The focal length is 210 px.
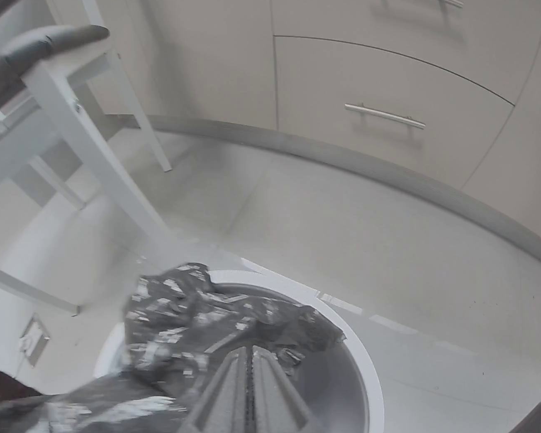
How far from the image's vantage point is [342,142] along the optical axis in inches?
18.62

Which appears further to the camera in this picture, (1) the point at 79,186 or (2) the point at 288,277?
(1) the point at 79,186

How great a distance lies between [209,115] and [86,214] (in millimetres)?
504

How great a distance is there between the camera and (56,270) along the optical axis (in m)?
0.43

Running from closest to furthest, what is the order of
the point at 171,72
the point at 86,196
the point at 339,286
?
the point at 339,286, the point at 171,72, the point at 86,196

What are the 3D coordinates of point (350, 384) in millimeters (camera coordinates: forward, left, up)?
(134, -66, -127)

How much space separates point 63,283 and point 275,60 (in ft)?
2.48

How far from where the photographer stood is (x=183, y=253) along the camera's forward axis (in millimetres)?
458

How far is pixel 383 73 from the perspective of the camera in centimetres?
32.4

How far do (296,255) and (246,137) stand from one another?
0.42 m

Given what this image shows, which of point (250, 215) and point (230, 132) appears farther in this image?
point (230, 132)

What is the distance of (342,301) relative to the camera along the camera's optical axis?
0.39m

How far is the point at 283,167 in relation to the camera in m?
0.61

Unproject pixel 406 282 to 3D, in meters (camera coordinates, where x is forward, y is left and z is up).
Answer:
(0.403, -0.289, -0.132)

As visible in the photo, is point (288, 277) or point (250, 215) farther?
point (250, 215)

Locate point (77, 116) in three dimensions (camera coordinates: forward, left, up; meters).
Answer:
(0.140, 0.170, 0.097)

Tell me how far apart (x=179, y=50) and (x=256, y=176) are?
1.260ft

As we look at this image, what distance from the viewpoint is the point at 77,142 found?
0.505ft

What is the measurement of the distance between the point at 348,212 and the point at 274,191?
19.3 centimetres

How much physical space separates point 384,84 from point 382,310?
41.6 centimetres

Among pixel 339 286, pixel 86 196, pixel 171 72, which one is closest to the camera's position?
pixel 339 286

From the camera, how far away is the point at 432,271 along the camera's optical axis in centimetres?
41.4

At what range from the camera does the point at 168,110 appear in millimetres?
608
